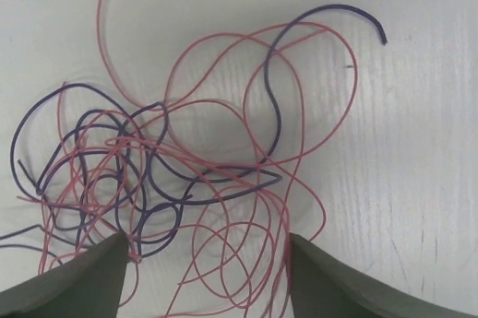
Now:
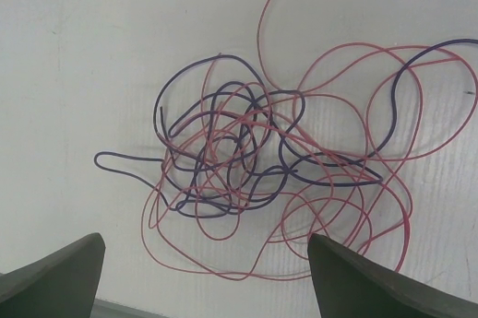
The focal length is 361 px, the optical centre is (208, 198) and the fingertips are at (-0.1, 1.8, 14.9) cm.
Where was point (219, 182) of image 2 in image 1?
[110, 230]
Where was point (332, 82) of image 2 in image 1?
[201, 86]
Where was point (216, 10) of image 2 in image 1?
[44, 32]
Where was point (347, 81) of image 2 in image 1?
[216, 81]
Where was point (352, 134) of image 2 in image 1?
[238, 139]
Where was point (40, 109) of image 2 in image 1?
out of view
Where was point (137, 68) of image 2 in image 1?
out of view
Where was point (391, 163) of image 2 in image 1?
[287, 164]
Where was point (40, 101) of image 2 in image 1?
out of view
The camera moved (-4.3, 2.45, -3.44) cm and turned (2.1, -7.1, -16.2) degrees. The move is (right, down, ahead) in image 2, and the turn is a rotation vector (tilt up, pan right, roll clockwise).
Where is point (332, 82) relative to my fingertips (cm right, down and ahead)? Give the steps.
In image 1: (201, 86)
Lens distortion: small
Corrected for the turn = (201, 86) rotated by (-2.1, 7.1, 16.2) degrees = (275, 108)
Parallax in x = 275 − 332 = -57 px
Pixels from centre = 275 − 208 = 67 px
Depth = (focal length × move right − pixels from centre × move ahead) ÷ parallax = (361 × (-4.3) − 67 × (-3.44)) ÷ (-57) = (-1552.3 − (-230.48)) ÷ (-57) = -1321.82 ÷ (-57) = 23.2 cm
Right of the camera = (x − centre x) × depth ÷ focal length = (332 − 208) × 23.2 ÷ 361 = 8.0 cm
Down from the camera = (y − centre y) × depth ÷ focal length = (82 − 198) × 23.2 ÷ 361 = -7.5 cm
From the fingertips = (right, down, depth) − fingertips = (8.0, -7.5, 23.2) − (-0.1, 1.8, 14.9) = (8.1, -9.3, 8.3) cm
Between the fingers? no
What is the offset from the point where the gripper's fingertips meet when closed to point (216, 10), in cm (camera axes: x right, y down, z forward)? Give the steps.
In image 1: (44, 32)
Lens distortion: small
Corrected for the turn = (44, 32) rotated by (-2.1, 7.1, 16.2) degrees = (144, 23)
Parallax in x = 144 − 216 = -72 px
Pixels from centre = 144 − 208 = -64 px
Depth = (focal length × move right − pixels from centre × move ahead) ÷ parallax = (361 × (-4.3) − (-64) × (-3.44)) ÷ (-72) = (-1552.3 − 220.16) ÷ (-72) = -1772.46 ÷ (-72) = 24.6 cm
Right of the camera = (x − centre x) × depth ÷ focal length = (216 − 208) × 24.6 ÷ 361 = 0.5 cm
Down from the camera = (y − centre y) × depth ÷ focal length = (10 − 198) × 24.6 ÷ 361 = -12.8 cm
From the fingertips = (right, down, depth) − fingertips = (0.5, -12.8, 24.6) − (-0.1, 1.8, 14.9) = (0.6, -14.6, 9.7) cm
Between the fingers? no
